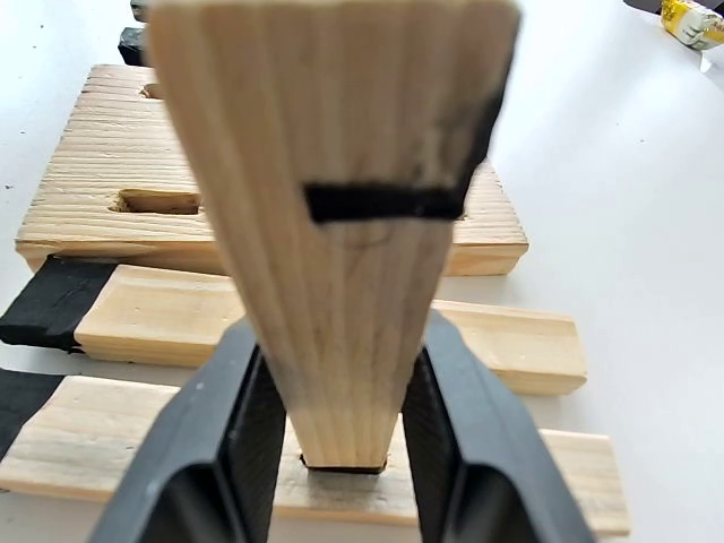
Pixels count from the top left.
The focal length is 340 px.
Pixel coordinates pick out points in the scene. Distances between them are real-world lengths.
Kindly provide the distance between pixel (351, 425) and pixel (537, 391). About 95 millimetres.
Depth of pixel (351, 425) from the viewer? About 79 millimetres.
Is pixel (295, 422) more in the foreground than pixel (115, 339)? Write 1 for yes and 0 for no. 1
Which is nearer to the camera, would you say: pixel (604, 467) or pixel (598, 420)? Pixel (604, 467).
